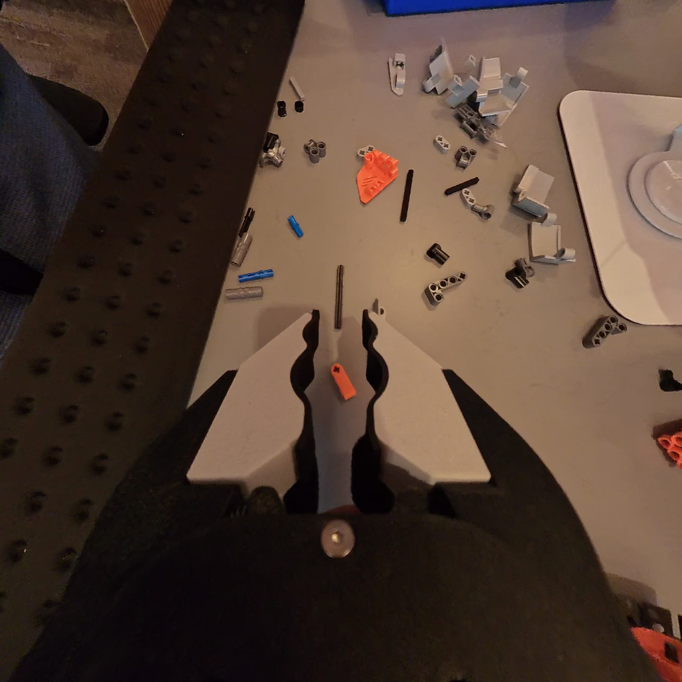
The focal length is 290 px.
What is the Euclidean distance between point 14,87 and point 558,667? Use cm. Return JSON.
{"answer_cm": 35.3}
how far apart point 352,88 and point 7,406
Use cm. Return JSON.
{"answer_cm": 33.1}
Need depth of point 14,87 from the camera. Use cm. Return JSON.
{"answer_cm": 18.7}
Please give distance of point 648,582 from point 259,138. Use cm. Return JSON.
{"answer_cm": 39.5}
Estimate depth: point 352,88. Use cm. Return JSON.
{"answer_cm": 25.0}
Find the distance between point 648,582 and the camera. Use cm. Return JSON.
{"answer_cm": 17.7}
